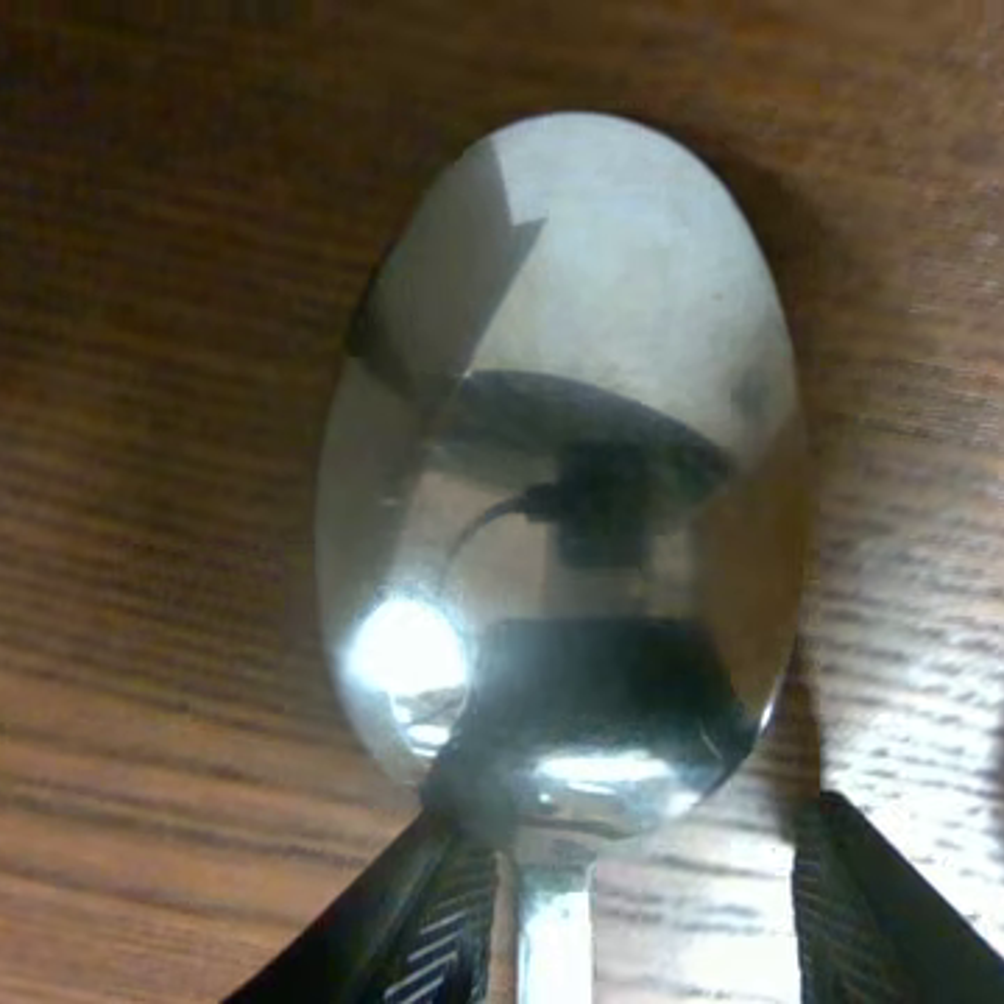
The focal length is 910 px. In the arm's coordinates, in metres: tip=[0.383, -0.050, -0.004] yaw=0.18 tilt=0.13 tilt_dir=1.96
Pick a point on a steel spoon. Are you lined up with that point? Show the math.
Steel spoon: pixel (567, 419)
Where the gripper would land: (631, 830)
Gap right in the image ≈ -0.005 m
Gap up in the image ≈ 0.045 m
Image right, in the arm's axes = (cos(yaw), sin(yaw)) = (cos(0.18), sin(0.18)) = (0.984, 0.179)
Image up, in the arm's axes = (-sin(yaw), cos(yaw)) = (-0.179, 0.984)
Move = gap right × image right + gap up × image up = -0.005 × (0.984, 0.179) + 0.045 × (-0.179, 0.984) = (-0.013, 0.043) m
Goal = tip + move = (0.383, -0.050) + (-0.013, 0.043) = (0.370, -0.007) m
Distance to move = √((-0.013)² + 0.043²) = 0.045 m
Lined up (within 0.02 m)? 0.045 ≥ 0.02, so no
